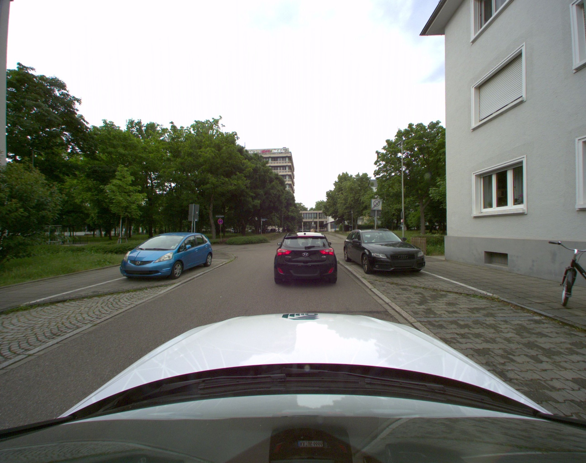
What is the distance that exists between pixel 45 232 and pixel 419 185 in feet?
94.7

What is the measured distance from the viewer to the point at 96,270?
8.47 metres

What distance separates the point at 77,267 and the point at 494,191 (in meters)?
14.9

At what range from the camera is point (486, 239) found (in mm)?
7307

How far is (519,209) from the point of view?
21.2 feet

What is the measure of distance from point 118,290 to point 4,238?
2.34 m

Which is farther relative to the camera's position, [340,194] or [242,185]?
[340,194]

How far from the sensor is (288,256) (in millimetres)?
5806

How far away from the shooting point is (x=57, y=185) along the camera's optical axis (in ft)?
27.7

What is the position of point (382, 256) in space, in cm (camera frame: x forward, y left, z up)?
(655, -256, -77)

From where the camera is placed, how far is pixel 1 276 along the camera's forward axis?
4.58 metres

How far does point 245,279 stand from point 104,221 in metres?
39.9

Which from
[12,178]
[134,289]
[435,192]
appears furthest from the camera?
[435,192]

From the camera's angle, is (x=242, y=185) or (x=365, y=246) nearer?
(x=365, y=246)

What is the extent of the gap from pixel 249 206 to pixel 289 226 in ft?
99.4

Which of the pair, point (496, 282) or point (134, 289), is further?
point (134, 289)

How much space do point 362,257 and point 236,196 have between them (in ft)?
93.3

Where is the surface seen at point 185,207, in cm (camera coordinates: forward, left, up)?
(2971, 1519, 303)

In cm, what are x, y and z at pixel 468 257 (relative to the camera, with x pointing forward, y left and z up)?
(813, -636, -99)

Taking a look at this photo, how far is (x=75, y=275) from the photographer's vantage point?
7.60 metres

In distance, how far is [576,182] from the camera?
4.99 m

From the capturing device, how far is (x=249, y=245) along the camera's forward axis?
77.6ft

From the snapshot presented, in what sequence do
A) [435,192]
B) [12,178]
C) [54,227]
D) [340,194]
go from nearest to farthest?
[12,178]
[54,227]
[435,192]
[340,194]
